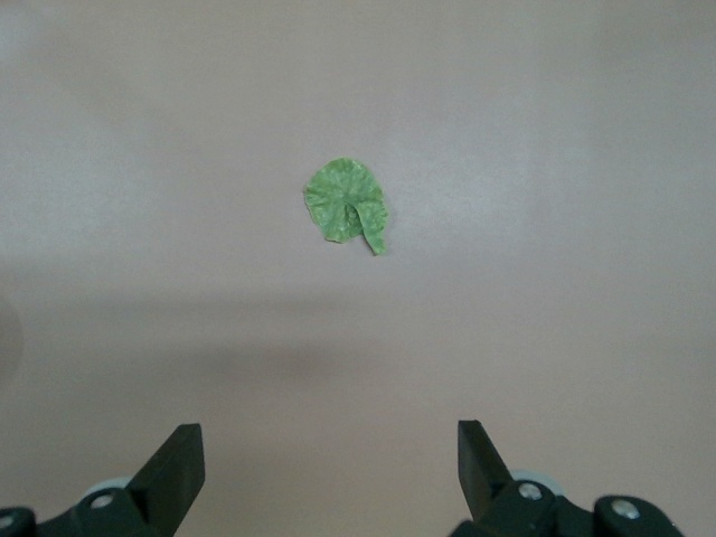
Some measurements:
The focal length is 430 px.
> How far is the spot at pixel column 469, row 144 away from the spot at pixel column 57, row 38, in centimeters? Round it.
60 centimeters.
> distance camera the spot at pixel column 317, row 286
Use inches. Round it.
24 inches.
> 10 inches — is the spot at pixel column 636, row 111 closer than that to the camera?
No.
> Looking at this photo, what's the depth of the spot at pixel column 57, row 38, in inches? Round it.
24 inches.
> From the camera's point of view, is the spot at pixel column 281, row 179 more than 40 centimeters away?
Yes.
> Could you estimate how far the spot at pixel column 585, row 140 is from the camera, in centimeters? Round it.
60 centimeters.
